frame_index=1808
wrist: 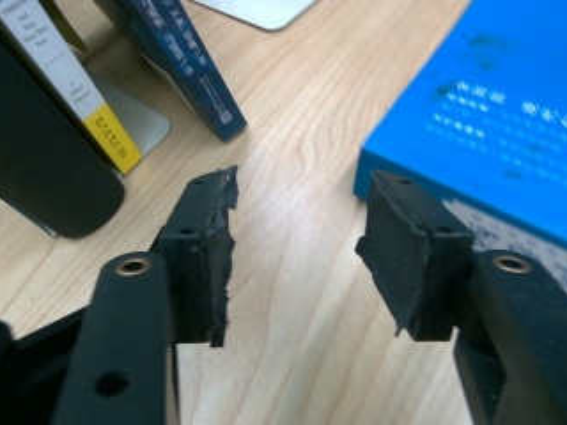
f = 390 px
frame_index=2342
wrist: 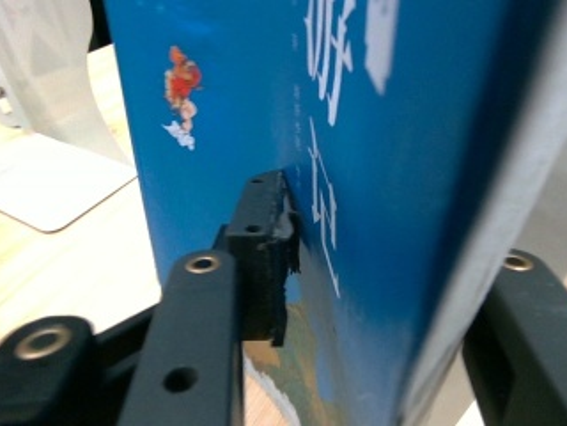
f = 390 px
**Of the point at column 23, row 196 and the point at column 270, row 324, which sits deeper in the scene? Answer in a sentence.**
The point at column 23, row 196 lies farther out.

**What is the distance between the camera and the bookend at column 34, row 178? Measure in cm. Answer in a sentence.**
The depth is 32.2 cm.

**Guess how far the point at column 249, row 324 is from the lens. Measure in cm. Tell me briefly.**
Maybe 8.5 cm.

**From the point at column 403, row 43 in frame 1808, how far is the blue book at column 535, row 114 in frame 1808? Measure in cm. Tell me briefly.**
9.8 cm

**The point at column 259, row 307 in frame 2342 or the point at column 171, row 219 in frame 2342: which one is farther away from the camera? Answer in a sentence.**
The point at column 171, row 219 in frame 2342 is more distant.

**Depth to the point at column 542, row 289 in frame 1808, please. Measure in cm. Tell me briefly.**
Around 6.6 cm.

